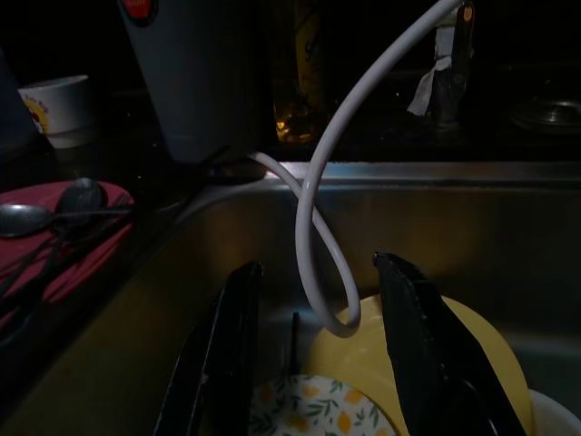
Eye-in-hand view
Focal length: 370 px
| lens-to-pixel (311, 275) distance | 239 mm |
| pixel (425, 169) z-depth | 347 mm |
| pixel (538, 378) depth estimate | 342 mm |
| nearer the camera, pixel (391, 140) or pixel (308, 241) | Pixel (308, 241) |
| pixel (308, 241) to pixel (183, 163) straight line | 201 mm |
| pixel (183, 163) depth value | 381 mm |
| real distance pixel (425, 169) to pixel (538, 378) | 224 mm |
